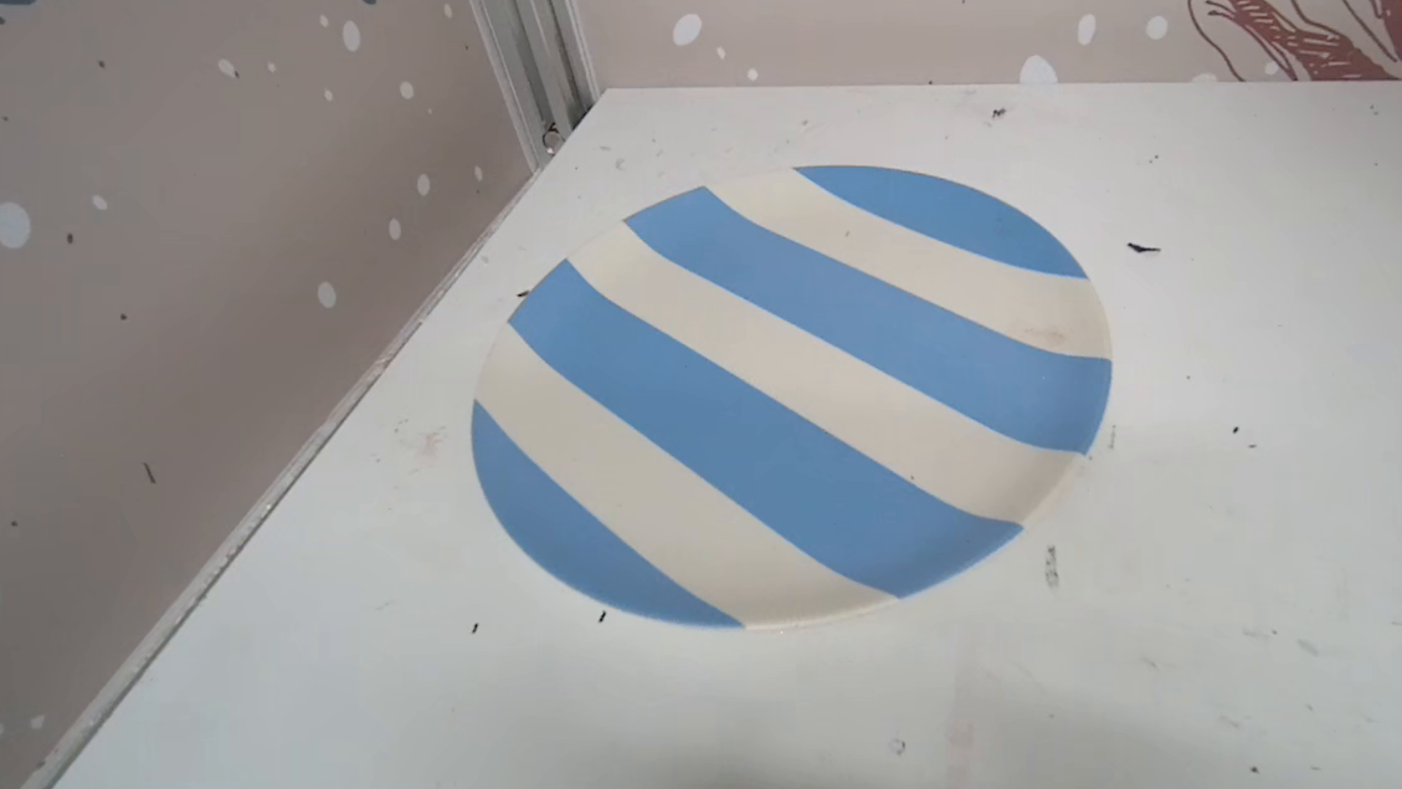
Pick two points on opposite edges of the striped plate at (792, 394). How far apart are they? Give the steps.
Actual size ≈ 19.7 cm
Edge pixels: (474, 448), (1110, 344)
Apparent size = √((1110 - 474)² + (448 - 344)²) = 644 px
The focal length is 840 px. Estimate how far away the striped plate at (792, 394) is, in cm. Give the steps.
Depth = focal length · actual size / apparent size = 840 · 19.7 / 644 = 25.7 cm
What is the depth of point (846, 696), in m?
0.199
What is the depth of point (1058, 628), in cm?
20.3
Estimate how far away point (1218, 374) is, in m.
0.250
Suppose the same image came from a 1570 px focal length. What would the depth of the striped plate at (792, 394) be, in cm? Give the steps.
Depth = focal length · actual size / apparent size = 1570 · 19.7 / 644 = 48.0 cm
